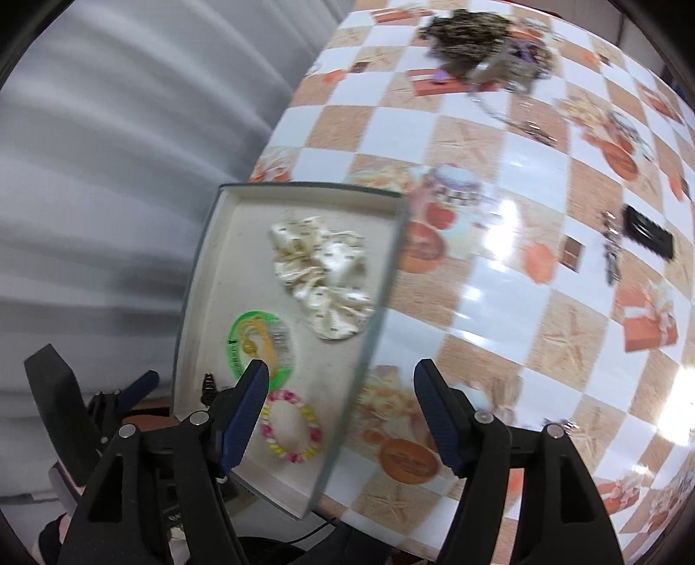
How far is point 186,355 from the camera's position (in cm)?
27.8

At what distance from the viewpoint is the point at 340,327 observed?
0.670ft

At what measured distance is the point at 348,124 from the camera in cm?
24.0

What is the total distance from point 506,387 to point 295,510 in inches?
8.44

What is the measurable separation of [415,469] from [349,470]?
59 millimetres

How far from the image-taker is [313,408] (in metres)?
0.219

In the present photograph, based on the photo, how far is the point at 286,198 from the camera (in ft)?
0.827

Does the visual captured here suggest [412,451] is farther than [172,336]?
No

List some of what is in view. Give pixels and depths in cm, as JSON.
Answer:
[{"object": "table", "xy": [499, 270], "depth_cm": 17.5}]

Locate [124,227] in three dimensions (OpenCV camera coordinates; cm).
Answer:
(-40.0, -12.7, 36.3)

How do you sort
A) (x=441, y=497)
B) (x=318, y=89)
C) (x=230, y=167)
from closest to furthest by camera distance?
(x=441, y=497) → (x=318, y=89) → (x=230, y=167)

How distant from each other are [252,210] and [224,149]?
0.324 metres

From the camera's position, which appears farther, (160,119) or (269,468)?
(160,119)

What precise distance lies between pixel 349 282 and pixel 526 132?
0.215 metres

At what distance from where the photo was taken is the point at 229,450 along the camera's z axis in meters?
0.067

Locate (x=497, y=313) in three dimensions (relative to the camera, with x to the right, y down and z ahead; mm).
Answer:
(116, 13, 173)

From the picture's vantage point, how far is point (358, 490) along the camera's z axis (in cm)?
19.6

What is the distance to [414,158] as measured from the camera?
8.21 inches
